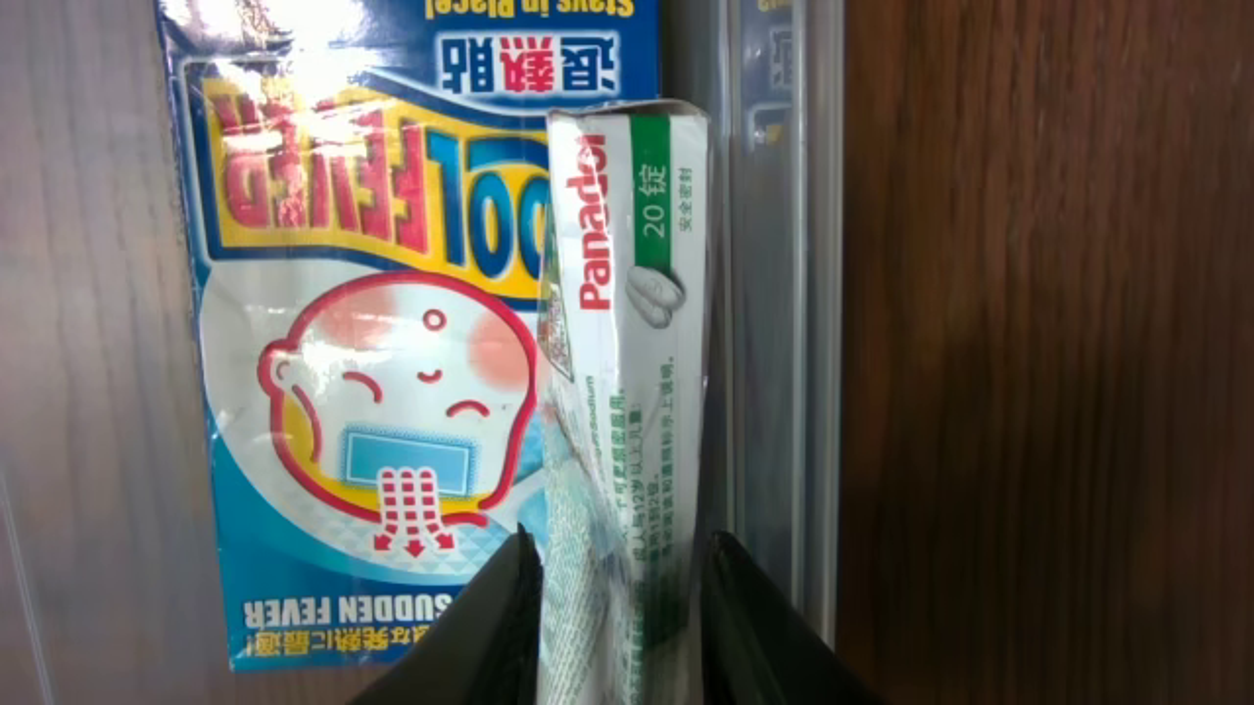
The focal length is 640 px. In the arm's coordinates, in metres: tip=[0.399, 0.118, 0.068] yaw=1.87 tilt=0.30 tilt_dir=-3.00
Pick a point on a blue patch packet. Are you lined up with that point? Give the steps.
Blue patch packet: at (359, 106)
Spot straight below the gripper: (619, 583)
Gap right in the image ~ -0.051 m
Gap up in the image ~ 0.079 m
Image right, in the arm's axes = (cos(yaw), sin(yaw)) = (cos(1.87), sin(1.87)) = (-0.295, 0.956)
Image up, in the arm's axes = (-sin(yaw), cos(yaw)) = (-0.956, -0.295)
Move = gap right * image right + gap up * image up = -0.051 * (-0.295, 0.956) + 0.079 * (-0.956, -0.295) = (-0.060, -0.072) m
Goal = tip + move = (0.399, 0.118) + (-0.060, -0.072) = (0.339, 0.046) m
Length of the move = sqrt((-0.060)**2 + (-0.072)**2) = 0.094 m
Lined up (within 0.02 m)? 0.094 >= 0.02, so no
